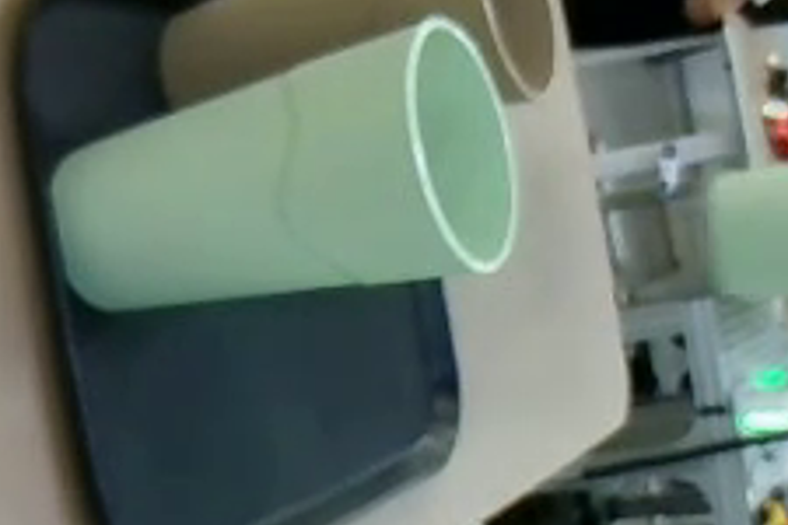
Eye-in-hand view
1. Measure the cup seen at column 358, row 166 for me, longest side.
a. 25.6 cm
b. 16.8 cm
b. 16.8 cm
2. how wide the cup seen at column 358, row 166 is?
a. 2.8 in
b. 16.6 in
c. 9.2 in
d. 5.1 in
a. 2.8 in
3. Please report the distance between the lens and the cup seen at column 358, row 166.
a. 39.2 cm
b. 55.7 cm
a. 39.2 cm
